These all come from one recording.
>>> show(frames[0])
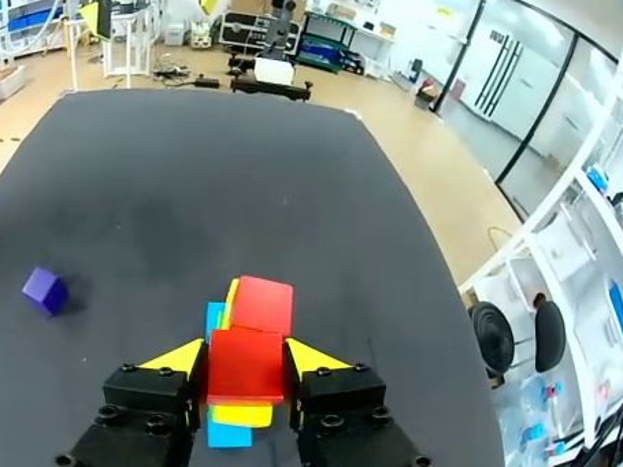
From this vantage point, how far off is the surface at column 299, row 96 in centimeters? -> 215.7 cm
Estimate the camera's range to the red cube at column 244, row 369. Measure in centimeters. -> 9.9 cm
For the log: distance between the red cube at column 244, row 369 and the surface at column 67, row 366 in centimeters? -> 19.6 cm
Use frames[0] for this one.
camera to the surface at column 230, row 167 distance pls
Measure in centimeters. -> 38.2 cm
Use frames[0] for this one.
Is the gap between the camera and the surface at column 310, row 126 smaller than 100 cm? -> yes
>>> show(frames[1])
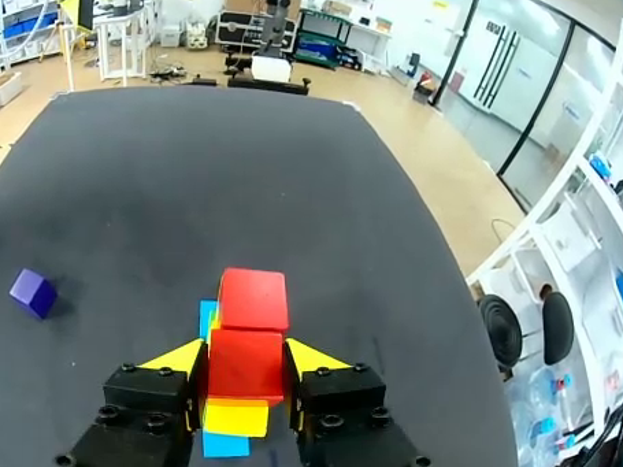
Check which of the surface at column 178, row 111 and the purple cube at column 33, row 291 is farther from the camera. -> the surface at column 178, row 111
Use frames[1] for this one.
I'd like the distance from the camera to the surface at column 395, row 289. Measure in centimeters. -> 30.9 cm
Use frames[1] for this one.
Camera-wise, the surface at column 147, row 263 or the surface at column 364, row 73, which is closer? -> the surface at column 147, row 263
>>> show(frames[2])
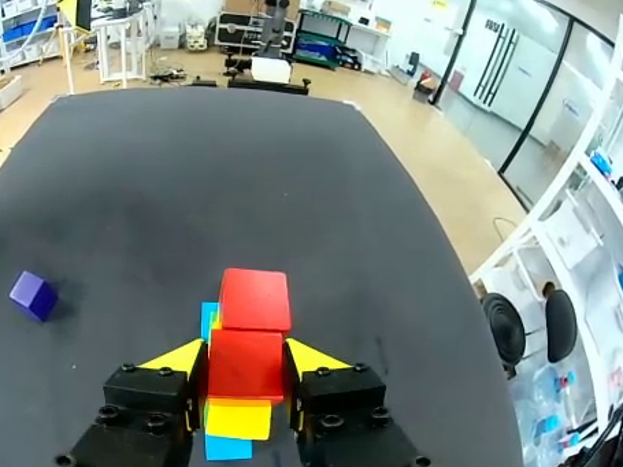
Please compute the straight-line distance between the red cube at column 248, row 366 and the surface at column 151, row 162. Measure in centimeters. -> 32.7 cm
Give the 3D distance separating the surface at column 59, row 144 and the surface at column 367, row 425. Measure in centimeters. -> 50.0 cm
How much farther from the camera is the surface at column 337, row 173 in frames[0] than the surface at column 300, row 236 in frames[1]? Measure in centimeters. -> 13.5 cm
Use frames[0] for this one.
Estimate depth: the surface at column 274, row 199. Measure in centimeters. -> 36.9 cm
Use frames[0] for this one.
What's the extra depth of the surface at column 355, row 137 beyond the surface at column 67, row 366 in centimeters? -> 40.2 cm
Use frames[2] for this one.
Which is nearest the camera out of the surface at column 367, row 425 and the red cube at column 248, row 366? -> the surface at column 367, row 425
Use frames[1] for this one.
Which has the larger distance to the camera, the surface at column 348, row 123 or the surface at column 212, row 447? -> the surface at column 348, row 123
